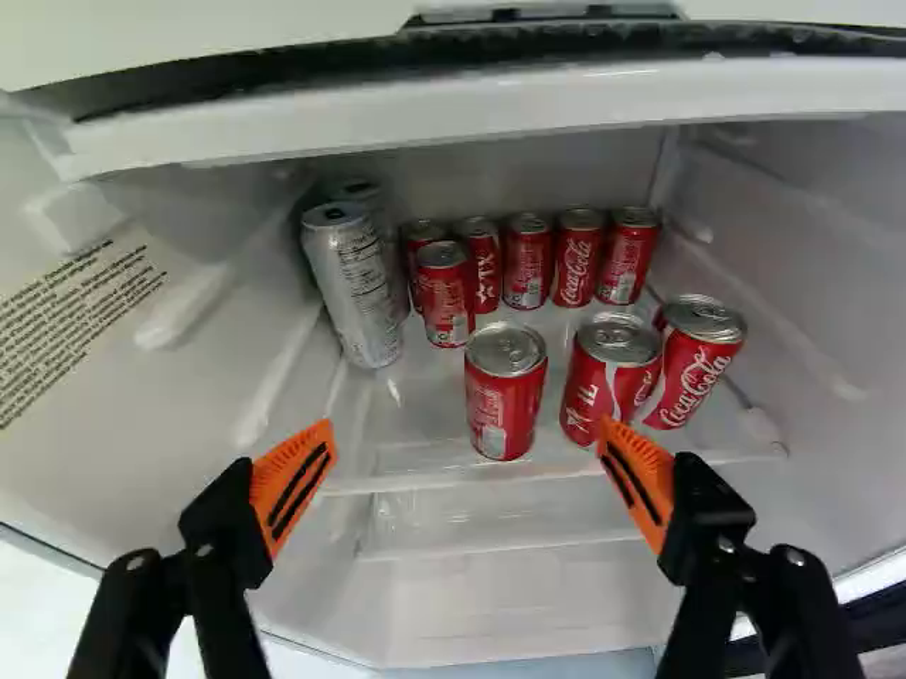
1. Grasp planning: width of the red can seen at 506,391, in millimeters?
52 millimeters
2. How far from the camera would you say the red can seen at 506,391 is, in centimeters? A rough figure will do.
22 centimeters
